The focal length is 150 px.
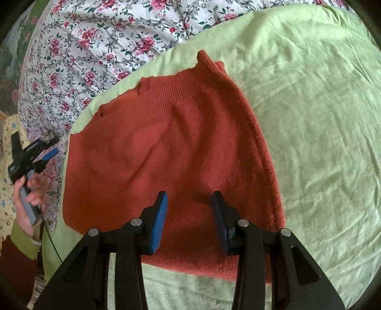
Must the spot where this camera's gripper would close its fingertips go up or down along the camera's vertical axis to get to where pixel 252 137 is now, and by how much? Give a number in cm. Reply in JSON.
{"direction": "up", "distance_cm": 5.6}

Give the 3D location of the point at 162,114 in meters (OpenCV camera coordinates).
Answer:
(-0.040, -0.069, 0.214)

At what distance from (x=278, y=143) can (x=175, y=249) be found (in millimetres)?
144

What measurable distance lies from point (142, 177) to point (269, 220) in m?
0.159

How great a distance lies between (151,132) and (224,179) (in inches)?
5.25

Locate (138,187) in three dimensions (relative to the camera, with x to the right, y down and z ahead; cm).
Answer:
(-6.8, 3.8, 18.8)

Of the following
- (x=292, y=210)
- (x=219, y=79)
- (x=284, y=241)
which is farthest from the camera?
(x=219, y=79)

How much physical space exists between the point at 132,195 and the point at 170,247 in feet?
0.305

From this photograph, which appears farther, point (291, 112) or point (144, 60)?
point (144, 60)

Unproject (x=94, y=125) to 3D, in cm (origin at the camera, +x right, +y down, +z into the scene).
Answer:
(-23.9, -8.6, 30.9)

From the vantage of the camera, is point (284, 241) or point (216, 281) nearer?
point (284, 241)

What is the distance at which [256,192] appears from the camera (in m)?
0.111

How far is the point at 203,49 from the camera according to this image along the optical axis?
20.3 cm

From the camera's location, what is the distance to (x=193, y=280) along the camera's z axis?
123mm

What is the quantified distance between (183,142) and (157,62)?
0.197 metres

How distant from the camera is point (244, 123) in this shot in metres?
0.130

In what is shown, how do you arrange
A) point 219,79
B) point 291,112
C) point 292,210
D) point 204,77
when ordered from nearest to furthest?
point 292,210 → point 291,112 → point 219,79 → point 204,77

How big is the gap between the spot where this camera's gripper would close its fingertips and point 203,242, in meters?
0.042

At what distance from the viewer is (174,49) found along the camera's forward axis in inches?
9.08

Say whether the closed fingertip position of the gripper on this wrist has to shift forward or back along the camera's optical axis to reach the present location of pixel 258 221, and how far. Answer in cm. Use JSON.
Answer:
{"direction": "back", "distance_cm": 2.8}

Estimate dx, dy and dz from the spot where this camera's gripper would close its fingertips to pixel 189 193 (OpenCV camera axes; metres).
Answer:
(0.000, -0.001, 0.019)

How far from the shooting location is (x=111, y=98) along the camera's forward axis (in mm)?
299

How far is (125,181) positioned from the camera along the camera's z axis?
0.676 ft

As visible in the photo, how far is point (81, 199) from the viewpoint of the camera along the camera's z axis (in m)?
0.246

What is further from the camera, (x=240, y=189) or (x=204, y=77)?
(x=204, y=77)

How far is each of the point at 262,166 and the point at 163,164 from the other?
0.116m

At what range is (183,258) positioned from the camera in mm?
114
